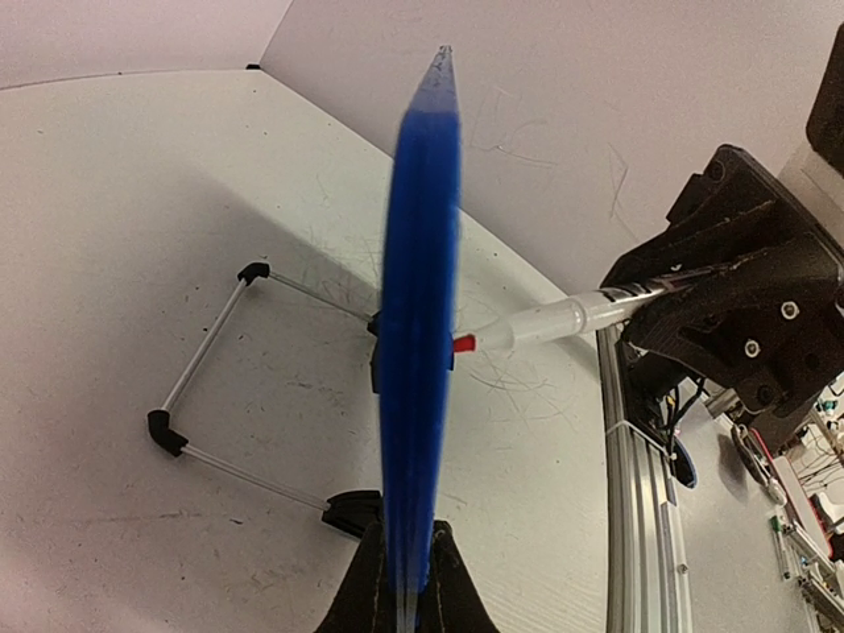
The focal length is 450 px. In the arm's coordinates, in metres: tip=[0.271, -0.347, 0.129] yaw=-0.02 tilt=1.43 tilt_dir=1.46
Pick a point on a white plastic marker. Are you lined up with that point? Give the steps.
White plastic marker: at (584, 313)
Going straight down, the gripper lands at: (262, 629)
Error right in the picture ≈ 0.018 m
Error up in the picture ≈ 0.037 m
Picture right, in the arm's axes = (cos(yaw), sin(yaw)) = (cos(-0.02), sin(-0.02)) = (1.000, -0.020)
Picture up, in the arm's axes = (-sin(yaw), cos(yaw)) = (0.020, 1.000)
Move = error right × picture right + error up × picture up = 0.018 × (1.000, -0.020) + 0.037 × (0.020, 1.000) = (0.019, 0.037) m
New position = tip + move = (0.271, -0.347) + (0.019, 0.037) = (0.290, -0.310) m
Length of the move = √(0.019² + 0.037²) = 0.042 m
Lined up (within 0.02 m)? 0.042 ≥ 0.02, so no
